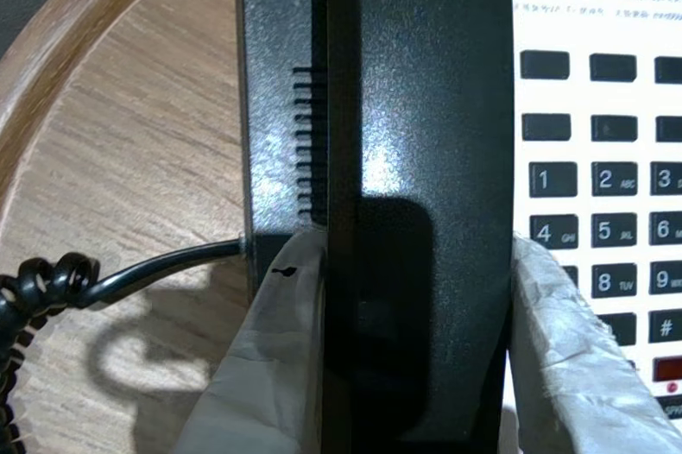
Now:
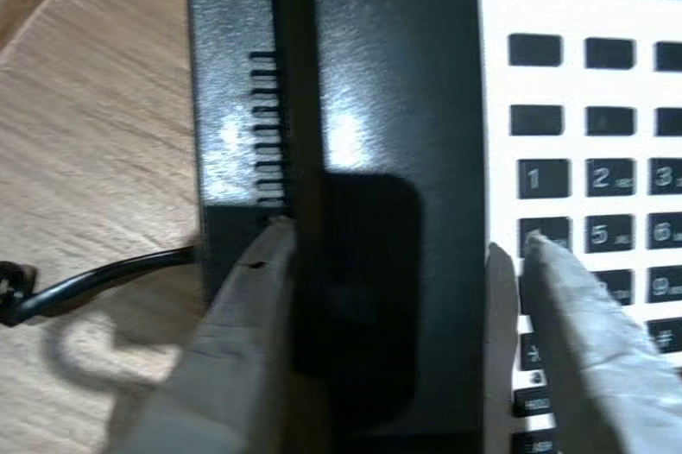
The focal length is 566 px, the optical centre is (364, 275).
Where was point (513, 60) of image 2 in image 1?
[524, 74]
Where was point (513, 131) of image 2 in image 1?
[524, 137]
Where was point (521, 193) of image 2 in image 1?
[532, 193]
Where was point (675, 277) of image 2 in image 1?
[676, 271]
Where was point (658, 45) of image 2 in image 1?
[658, 60]
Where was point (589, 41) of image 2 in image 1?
[594, 57]
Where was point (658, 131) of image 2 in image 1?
[658, 137]
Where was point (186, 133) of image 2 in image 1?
[230, 141]
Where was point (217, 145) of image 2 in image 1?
[265, 147]
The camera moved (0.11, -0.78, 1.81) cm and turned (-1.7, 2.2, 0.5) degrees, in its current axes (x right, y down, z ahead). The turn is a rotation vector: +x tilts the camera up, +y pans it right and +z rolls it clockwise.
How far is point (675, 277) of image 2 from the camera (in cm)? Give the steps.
Match in image 1: (676, 271)
Lens distortion: small
Without the rotation = (676, 271) rotated by (1.7, -2.2, -0.5) degrees = (648, 252)
Disparity in x = 648 - 675 = -27 px
Pixels from centre = 648 - 364 = 284 px
Depth = (focal length * move right - pixels from centre * move ahead) / disparity = (566 * 0.11 - 284 * 1.81) / (-27) = (62.26 - 514.04) / (-27) = -451.78 / (-27) = 16.7 cm
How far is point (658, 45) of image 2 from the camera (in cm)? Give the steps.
Match in image 1: (658, 60)
Lens distortion: small
Without the rotation = (658, 60) rotated by (1.7, -2.2, -0.5) degrees = (632, 42)
Disparity in x = 632 - 658 = -26 px
Pixels from centre = 632 - 364 = 268 px
Depth = (focal length * move right - pixels from centre * move ahead) / disparity = (566 * 0.11 - 268 * 1.81) / (-26) = (62.26 - 485.08) / (-26) = -422.82 / (-26) = 16.3 cm
